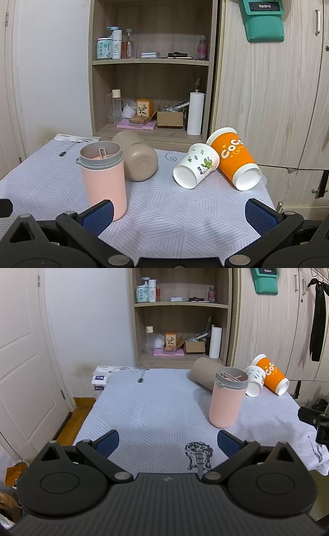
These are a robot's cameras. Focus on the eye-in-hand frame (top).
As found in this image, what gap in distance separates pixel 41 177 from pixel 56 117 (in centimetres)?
103.8

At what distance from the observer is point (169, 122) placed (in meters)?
0.918

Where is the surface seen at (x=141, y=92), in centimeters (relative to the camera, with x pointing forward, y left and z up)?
(107.8, 12.6, 22.4)

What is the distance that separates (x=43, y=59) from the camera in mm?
1144

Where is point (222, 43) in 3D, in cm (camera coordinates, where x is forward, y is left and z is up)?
(61.9, -18.7, 30.8)

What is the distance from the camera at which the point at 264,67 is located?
61.5cm

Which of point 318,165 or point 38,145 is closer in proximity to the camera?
point 318,165

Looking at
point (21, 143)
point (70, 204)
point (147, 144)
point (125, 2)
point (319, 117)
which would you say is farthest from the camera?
point (21, 143)

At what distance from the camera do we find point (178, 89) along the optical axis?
104.1cm

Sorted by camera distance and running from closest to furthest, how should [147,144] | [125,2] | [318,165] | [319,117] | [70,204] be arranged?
[70,204]
[147,144]
[319,117]
[318,165]
[125,2]

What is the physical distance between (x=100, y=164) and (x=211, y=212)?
199 mm

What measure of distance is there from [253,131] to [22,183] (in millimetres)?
734

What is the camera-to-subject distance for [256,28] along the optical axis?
54.9 cm

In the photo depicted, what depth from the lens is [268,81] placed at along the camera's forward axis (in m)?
0.629

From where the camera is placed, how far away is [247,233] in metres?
0.270

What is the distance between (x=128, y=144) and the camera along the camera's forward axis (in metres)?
0.395

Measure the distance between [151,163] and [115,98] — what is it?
63.8 centimetres

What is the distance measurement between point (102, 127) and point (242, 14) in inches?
29.90

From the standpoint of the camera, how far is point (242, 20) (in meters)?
0.570

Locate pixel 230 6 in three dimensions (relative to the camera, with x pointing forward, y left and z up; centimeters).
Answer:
(56.3, -20.8, 43.1)

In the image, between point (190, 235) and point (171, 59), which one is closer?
point (190, 235)

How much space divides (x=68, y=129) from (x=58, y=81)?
340 mm

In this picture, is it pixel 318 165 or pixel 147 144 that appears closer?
pixel 147 144
